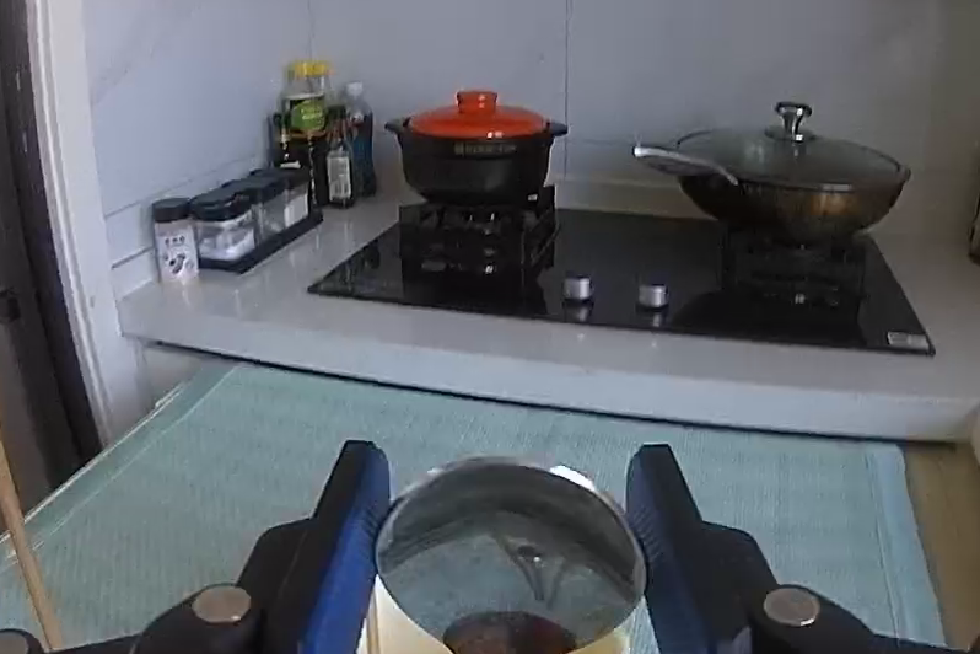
Moving sideways at a steady speed, the wok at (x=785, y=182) would exit the picture quickest by heading which way, right or left?
Answer: right
Does the wok lie within pixel columns 0 to width / 2?
Answer: no
